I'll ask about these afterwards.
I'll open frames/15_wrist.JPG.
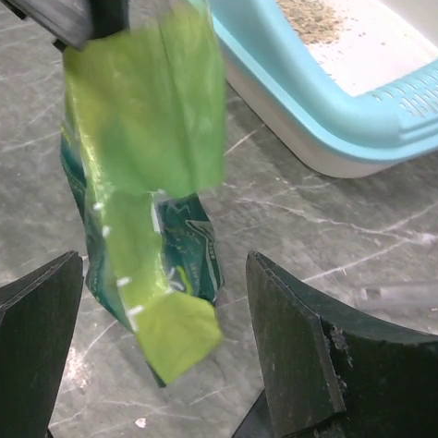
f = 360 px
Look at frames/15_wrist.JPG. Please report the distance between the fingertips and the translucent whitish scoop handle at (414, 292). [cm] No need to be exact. 34 centimetres.
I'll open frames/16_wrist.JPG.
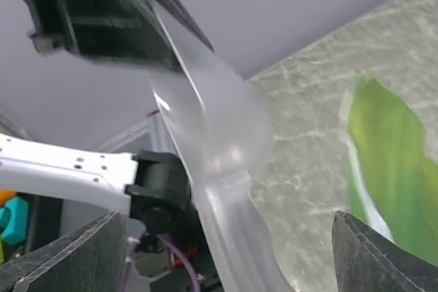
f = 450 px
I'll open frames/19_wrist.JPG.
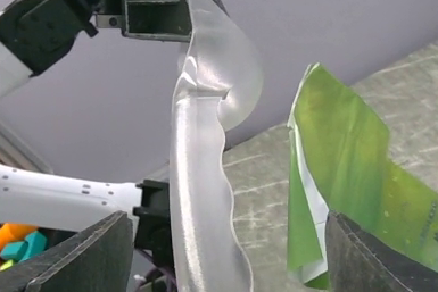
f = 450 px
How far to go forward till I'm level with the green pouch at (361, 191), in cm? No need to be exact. 7 centimetres.
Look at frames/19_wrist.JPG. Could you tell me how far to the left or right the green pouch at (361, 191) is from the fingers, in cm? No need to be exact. Right: 7 centimetres.
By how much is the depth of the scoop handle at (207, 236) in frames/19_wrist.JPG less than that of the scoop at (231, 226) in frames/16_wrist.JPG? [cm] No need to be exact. 3 centimetres.
